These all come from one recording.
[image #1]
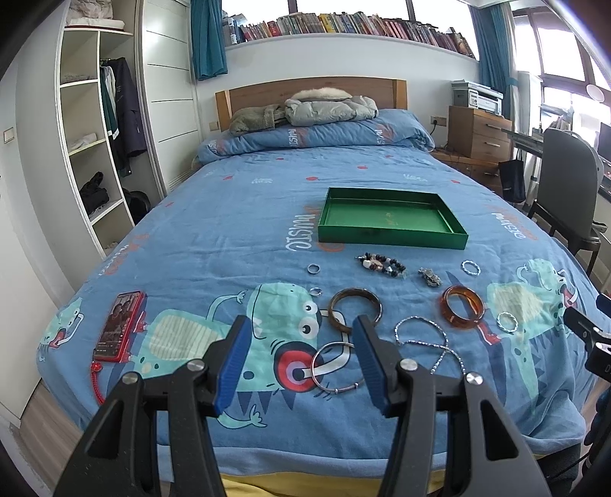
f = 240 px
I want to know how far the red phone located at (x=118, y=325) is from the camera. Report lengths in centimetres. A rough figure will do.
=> 32 cm
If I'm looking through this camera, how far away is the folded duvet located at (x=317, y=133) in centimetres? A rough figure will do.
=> 128 cm
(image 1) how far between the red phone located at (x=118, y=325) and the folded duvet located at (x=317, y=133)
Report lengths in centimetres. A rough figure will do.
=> 137 cm
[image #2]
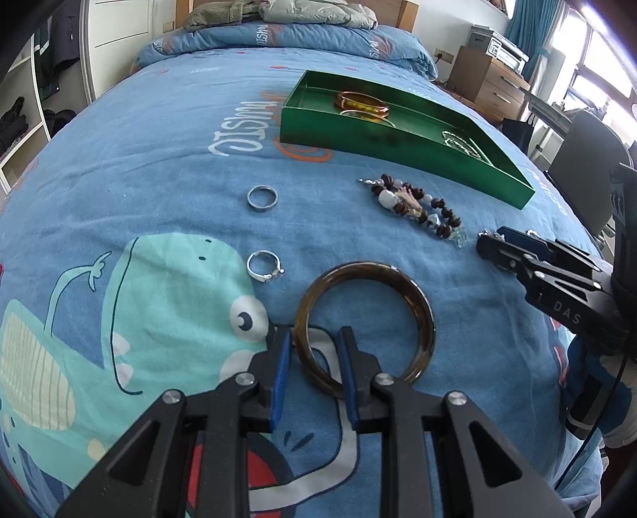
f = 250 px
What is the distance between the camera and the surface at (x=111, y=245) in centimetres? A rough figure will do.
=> 12 cm
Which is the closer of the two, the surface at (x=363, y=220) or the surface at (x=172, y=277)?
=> The surface at (x=172, y=277)
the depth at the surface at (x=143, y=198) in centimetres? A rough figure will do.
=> 15 cm
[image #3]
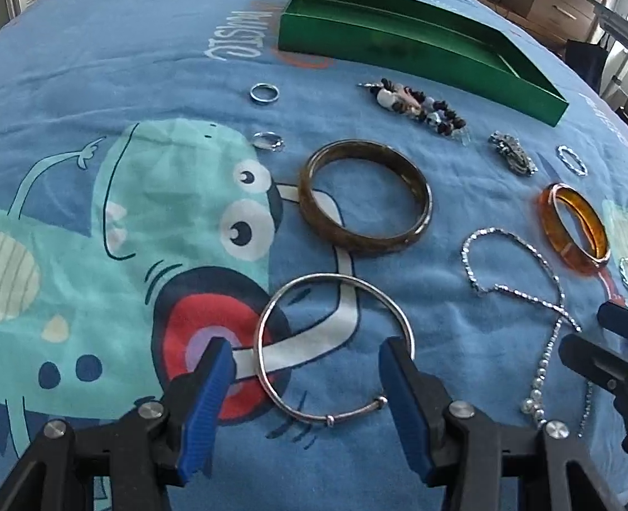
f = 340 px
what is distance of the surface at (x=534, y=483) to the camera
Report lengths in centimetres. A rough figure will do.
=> 5 cm
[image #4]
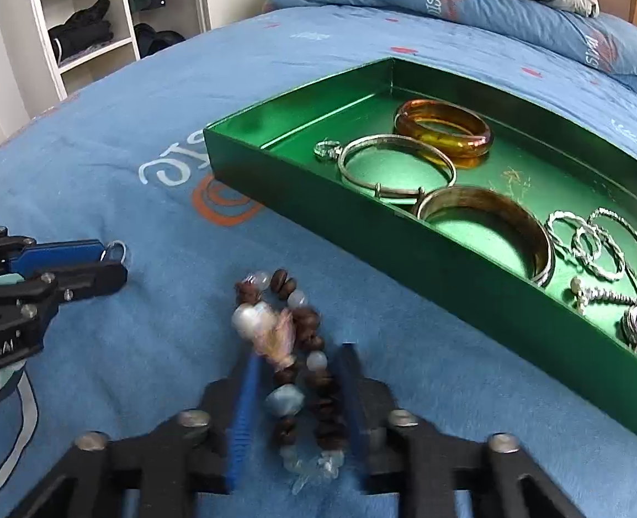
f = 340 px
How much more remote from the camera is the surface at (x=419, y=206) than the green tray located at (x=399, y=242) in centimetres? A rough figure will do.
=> 3 cm
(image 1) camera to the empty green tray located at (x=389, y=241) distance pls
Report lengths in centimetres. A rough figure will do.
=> 41 cm
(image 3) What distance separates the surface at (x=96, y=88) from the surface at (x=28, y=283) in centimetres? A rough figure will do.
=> 17 cm
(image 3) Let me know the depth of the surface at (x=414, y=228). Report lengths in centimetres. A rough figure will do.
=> 17 cm
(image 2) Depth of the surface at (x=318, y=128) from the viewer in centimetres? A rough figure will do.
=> 18 cm
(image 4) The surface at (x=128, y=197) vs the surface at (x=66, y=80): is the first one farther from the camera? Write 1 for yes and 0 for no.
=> 0
